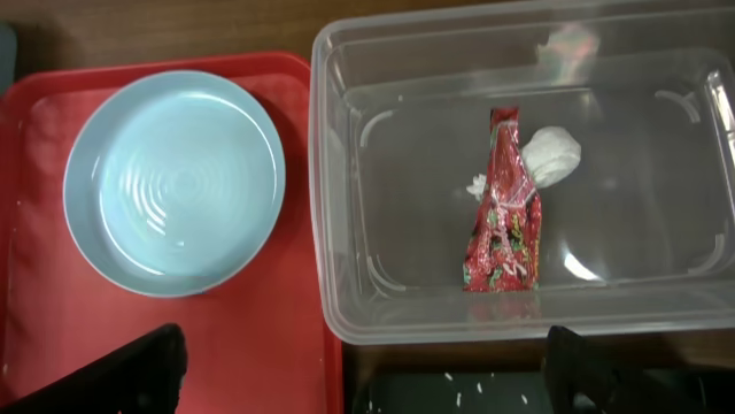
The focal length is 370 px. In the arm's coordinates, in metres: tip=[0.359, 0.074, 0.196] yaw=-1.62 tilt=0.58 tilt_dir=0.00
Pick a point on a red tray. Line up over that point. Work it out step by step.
Red tray: at (264, 346)
Where the gripper would land: (373, 289)
Gap right in the image ≈ -0.085 m
Gap up in the image ≈ -0.044 m
Image right, in the arm's axes = (cos(yaw), sin(yaw)) = (cos(-1.62), sin(-1.62)) = (-0.049, -0.999)
Image up, in the arm's axes = (-sin(yaw), cos(yaw)) = (0.999, -0.049)
Move = gap right * image right + gap up * image up = -0.085 * (-0.049, -0.999) + (-0.044) * (0.999, -0.049) = (-0.040, 0.087) m
Goal = tip + move = (0.359, 0.074) + (-0.040, 0.087) = (0.319, 0.161) m
Distance to move = sqrt((-0.040)^2 + 0.087^2) = 0.096 m
Lined up before moving (within 0.02 m)? 0.096 >= 0.02, so no
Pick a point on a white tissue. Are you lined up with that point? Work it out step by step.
White tissue: at (552, 151)
Where the gripper would land: (373, 289)
Gap right in the image ≈ 0.130 m
Gap up in the image ≈ 0.101 m
Image right, in the arm's axes = (cos(yaw), sin(yaw)) = (cos(-1.62), sin(-1.62)) = (-0.049, -0.999)
Image up, in the arm's axes = (-sin(yaw), cos(yaw)) = (0.999, -0.049)
Move = gap right * image right + gap up * image up = 0.130 * (-0.049, -0.999) + 0.101 * (0.999, -0.049) = (0.095, -0.135) m
Goal = tip + move = (0.359, 0.074) + (0.095, -0.135) = (0.454, -0.061) m
Distance to move = sqrt(0.095^2 + (-0.135)^2) = 0.165 m
Lined up (within 0.02 m)? 0.165 >= 0.02, so no
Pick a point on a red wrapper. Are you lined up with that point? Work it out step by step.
Red wrapper: at (501, 260)
Where the gripper would land: (373, 289)
Gap right in the image ≈ 0.094 m
Gap up in the image ≈ 0.023 m
Image right, in the arm's axes = (cos(yaw), sin(yaw)) = (cos(-1.62), sin(-1.62)) = (-0.049, -0.999)
Image up, in the arm's axes = (-sin(yaw), cos(yaw)) = (0.999, -0.049)
Move = gap right * image right + gap up * image up = 0.094 * (-0.049, -0.999) + 0.023 * (0.999, -0.049) = (0.018, -0.095) m
Goal = tip + move = (0.359, 0.074) + (0.018, -0.095) = (0.377, -0.021) m
Distance to move = sqrt(0.018^2 + (-0.095)^2) = 0.097 m
Lined up (within 0.02 m)? 0.097 >= 0.02, so no
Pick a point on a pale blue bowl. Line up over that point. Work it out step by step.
Pale blue bowl: at (175, 179)
Where the gripper would land: (373, 289)
Gap right in the image ≈ -0.168 m
Gap up in the image ≈ 0.090 m
Image right, in the arm's axes = (cos(yaw), sin(yaw)) = (cos(-1.62), sin(-1.62)) = (-0.049, -0.999)
Image up, in the arm's axes = (-sin(yaw), cos(yaw)) = (0.999, -0.049)
Move = gap right * image right + gap up * image up = -0.168 * (-0.049, -0.999) + 0.090 * (0.999, -0.049) = (0.098, 0.163) m
Goal = tip + move = (0.359, 0.074) + (0.098, 0.163) = (0.457, 0.237) m
Distance to move = sqrt(0.098^2 + 0.163^2) = 0.190 m
Lined up before moving (within 0.02 m)? 0.190 >= 0.02, so no
